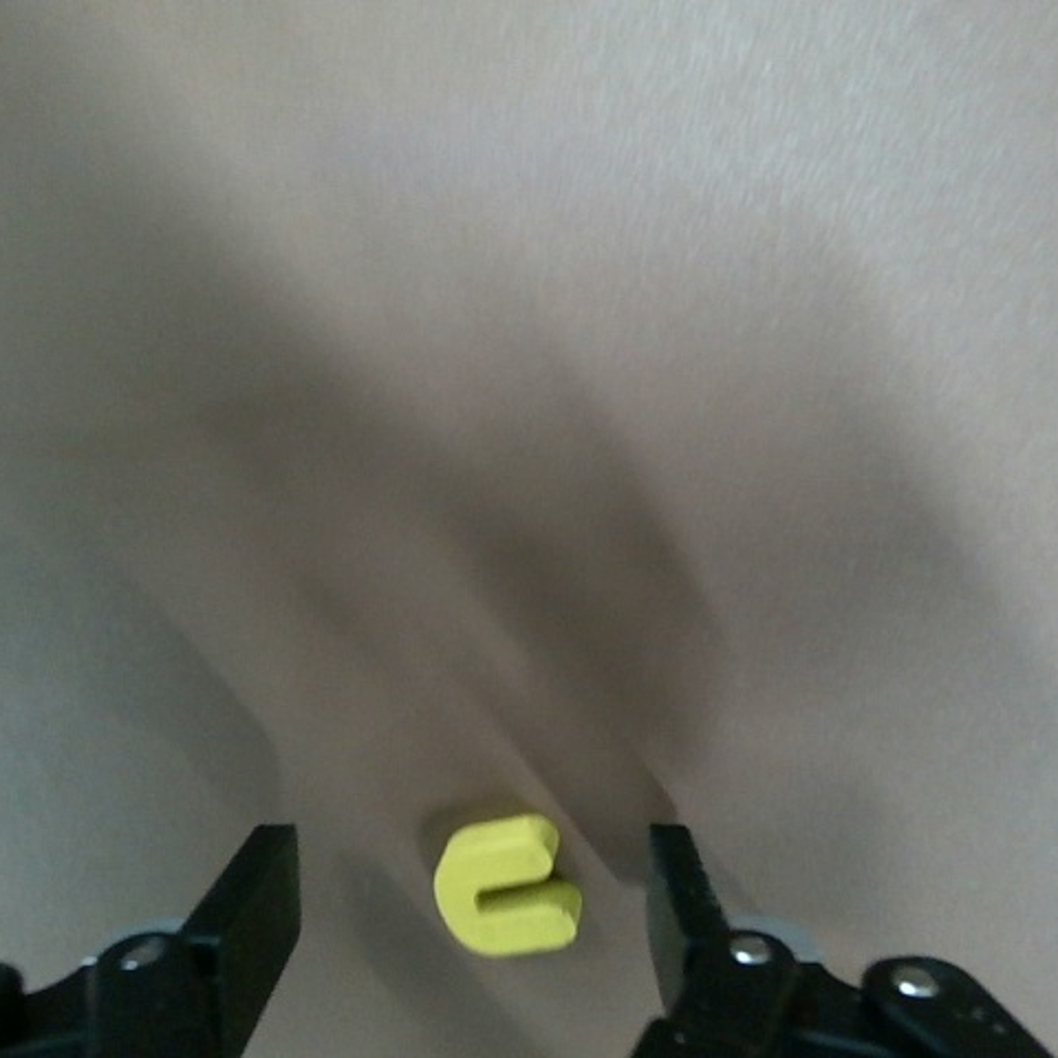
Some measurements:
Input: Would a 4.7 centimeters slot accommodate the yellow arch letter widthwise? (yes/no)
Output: yes
